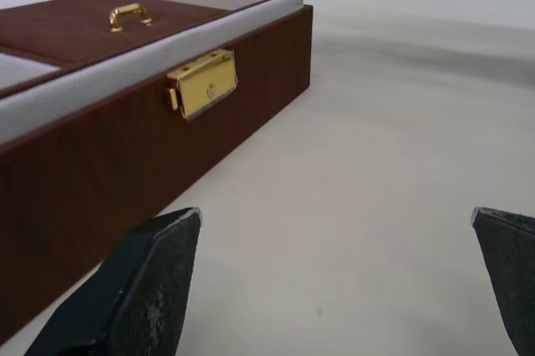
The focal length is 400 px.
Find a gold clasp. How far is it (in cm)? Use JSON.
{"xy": [203, 84], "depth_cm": 15.1}
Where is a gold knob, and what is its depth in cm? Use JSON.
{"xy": [128, 10], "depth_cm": 15.2}
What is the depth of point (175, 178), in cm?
15.6
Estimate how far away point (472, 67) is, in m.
0.307
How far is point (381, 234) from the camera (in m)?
0.149
